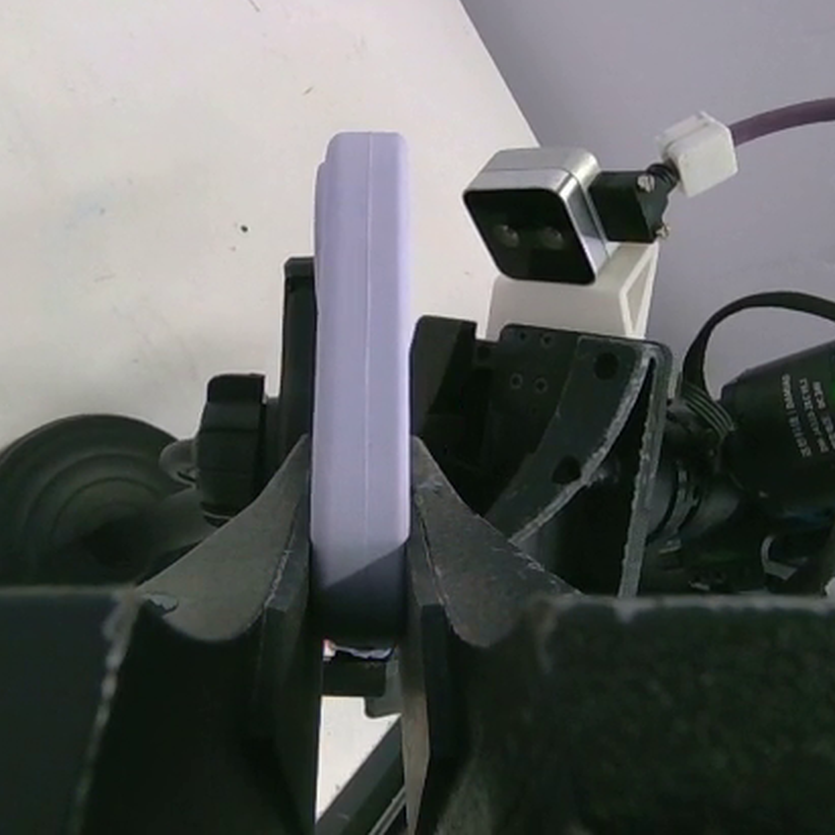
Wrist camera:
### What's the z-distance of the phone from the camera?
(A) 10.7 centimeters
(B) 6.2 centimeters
A

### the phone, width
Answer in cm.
1.2 centimeters

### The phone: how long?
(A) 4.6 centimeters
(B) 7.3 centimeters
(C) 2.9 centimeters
B

